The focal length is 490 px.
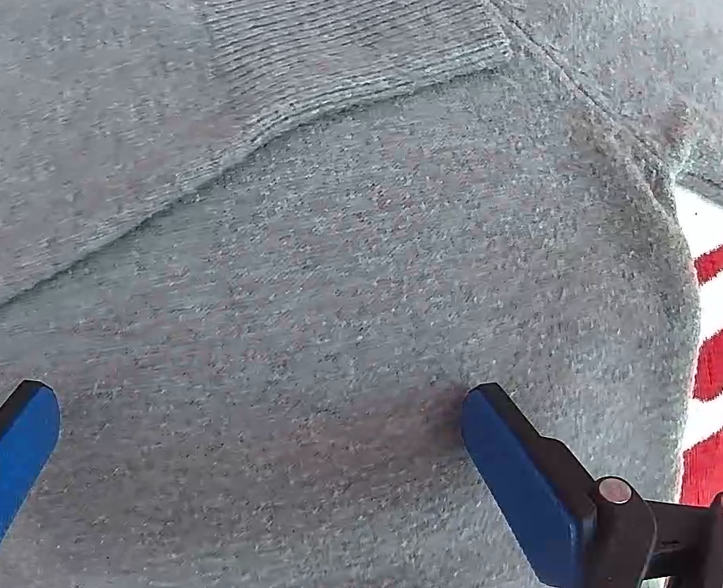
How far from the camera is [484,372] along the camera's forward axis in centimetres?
11.7

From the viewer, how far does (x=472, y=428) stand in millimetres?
109

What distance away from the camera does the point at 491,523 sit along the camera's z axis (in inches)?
4.49

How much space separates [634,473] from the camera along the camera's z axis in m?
0.122

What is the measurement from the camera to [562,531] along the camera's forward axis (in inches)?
2.83

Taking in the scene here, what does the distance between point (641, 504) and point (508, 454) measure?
0.031 meters

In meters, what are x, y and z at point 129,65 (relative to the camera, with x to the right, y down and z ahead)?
(-0.059, -0.060, 0.107)

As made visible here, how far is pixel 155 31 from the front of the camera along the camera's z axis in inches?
4.27

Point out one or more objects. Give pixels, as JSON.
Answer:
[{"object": "small grey knit sweater", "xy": [257, 258]}]

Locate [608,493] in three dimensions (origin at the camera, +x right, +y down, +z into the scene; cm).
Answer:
(4.6, 3.6, 7.5)

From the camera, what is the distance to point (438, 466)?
0.113 m

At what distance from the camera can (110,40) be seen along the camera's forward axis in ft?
0.348
